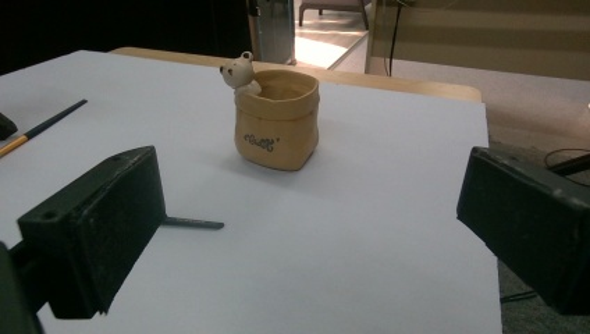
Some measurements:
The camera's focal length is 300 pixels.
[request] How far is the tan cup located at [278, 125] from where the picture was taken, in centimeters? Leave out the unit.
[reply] 26.7
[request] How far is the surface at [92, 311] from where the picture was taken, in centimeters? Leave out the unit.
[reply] 6.3
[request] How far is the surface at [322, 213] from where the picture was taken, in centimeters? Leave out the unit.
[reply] 25.2
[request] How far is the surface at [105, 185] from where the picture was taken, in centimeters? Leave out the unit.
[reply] 6.7
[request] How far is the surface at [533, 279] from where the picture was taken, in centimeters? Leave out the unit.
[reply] 6.9
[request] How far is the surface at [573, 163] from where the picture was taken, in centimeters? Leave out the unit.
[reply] 113.6
